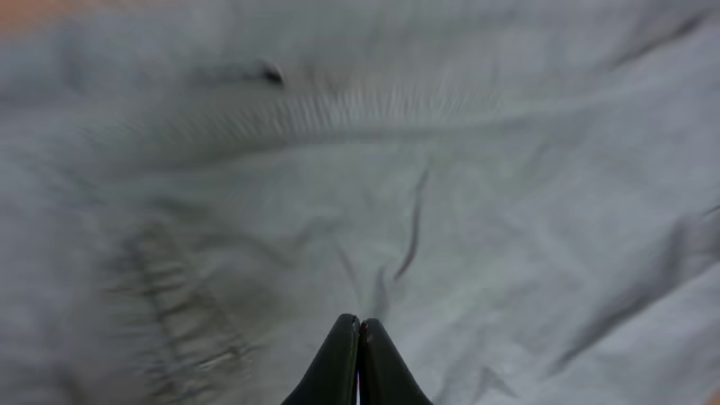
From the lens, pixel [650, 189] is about 255 millimetres away.
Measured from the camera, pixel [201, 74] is 175 millimetres away.
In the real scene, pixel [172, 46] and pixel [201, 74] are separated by 18 millimetres, point to point.
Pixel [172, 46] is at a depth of 171 millimetres.
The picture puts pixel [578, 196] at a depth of 239 millimetres.
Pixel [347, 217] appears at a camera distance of 199 millimetres.
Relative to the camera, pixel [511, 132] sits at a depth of 222 millimetres.
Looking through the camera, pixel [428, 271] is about 214 millimetres away.
